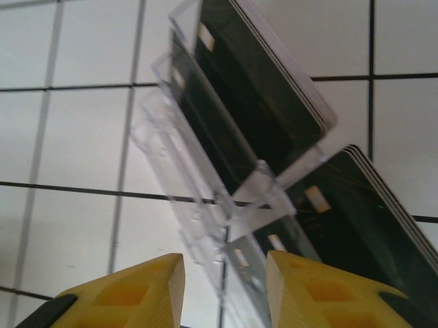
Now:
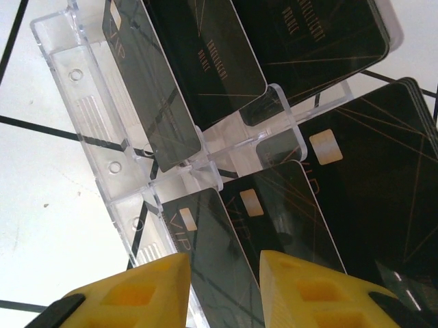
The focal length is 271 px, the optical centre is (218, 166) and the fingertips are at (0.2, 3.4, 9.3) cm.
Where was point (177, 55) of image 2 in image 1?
[207, 143]
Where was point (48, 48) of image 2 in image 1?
[142, 143]
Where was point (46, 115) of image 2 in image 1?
[149, 186]
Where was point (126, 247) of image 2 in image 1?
[211, 279]
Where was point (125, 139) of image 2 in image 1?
[197, 194]
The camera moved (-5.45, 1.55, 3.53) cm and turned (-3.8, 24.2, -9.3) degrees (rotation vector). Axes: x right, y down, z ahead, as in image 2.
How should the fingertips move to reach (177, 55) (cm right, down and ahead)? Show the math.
In image 1: (207, 143)
Lens distortion: small
With the camera's turn undone = (207, 143) rotated by (3.8, -24.2, 9.3) degrees = (89, 109)
Parallax in x = 89 - 177 = -88 px
Pixels from centre = 89 - 218 = -129 px
Depth = (focal length * move right - pixels from centre * move ahead) / parallax = (271 * (-5.45) - (-129) * 3.53) / (-88) = (-1476.95 - (-455.37)) / (-88) = -1021.58 / (-88) = 11.6 cm
Right of the camera = (x - centre x) * depth / focal length = (177 - 218) * 11.6 / 271 = -1.8 cm
Down from the camera = (y - centre y) * depth / focal length = (55 - 166) * 11.6 / 271 = -4.8 cm
Offset = (right, down, depth) - fingertips = (-1.8, -4.8, 11.6) - (0.2, 3.4, 9.3) = (-2.0, -8.2, 2.3) cm
If I closed now, would that point be between the fingertips? no
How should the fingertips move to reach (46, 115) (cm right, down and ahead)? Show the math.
In image 1: (149, 186)
Lens distortion: small
With the camera's turn undone = (149, 186) rotated by (3.8, -24.2, 9.3) degrees = (2, 145)
Parallax in x = 2 - 46 = -44 px
Pixels from centre = 2 - 218 = -216 px
Depth = (focal length * move right - pixels from centre * move ahead) / parallax = (271 * (-5.45) - (-216) * 3.53) / (-44) = (-1476.95 - (-762.48)) / (-44) = -714.47 / (-44) = 16.2 cm
Right of the camera ≈ -10.4 cm
Down from the camera ≈ -3.2 cm
Offset = (right, down, depth) - fingertips = (-10.4, -3.2, 16.2) - (0.2, 3.4, 9.3) = (-10.6, -6.6, 6.9) cm
If I closed now, would that point be between the fingertips? no
